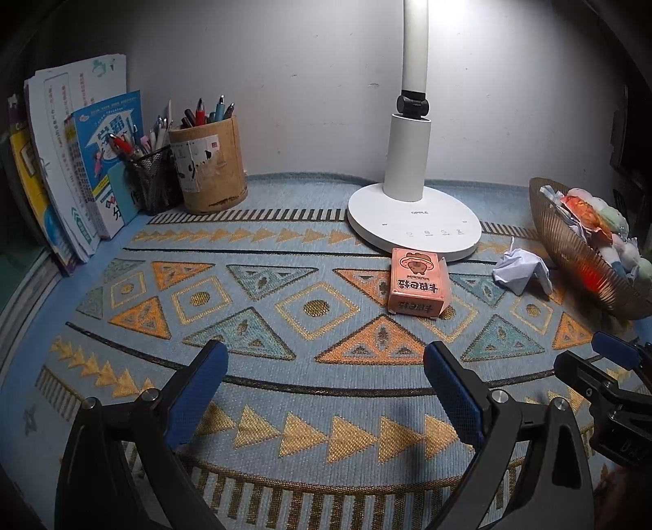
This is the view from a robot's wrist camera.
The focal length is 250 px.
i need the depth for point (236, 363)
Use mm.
It's roughly 154 mm from the lens.
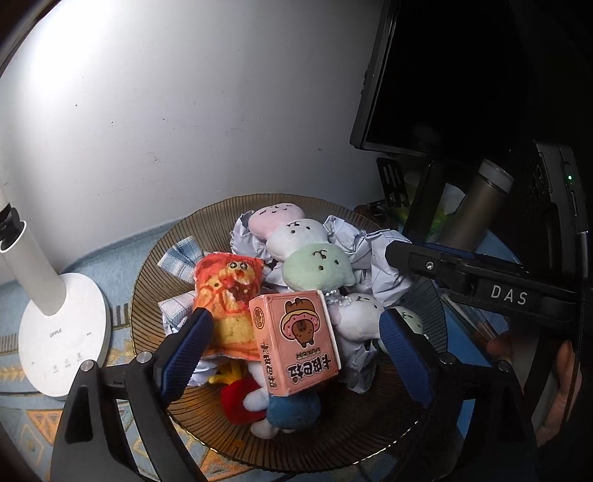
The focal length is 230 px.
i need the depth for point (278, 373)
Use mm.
It's roughly 105 mm from the lens.
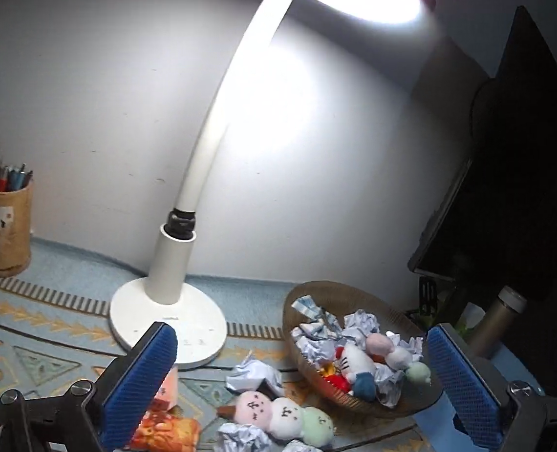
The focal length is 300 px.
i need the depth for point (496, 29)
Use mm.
It's roughly 405 mm from the lens.
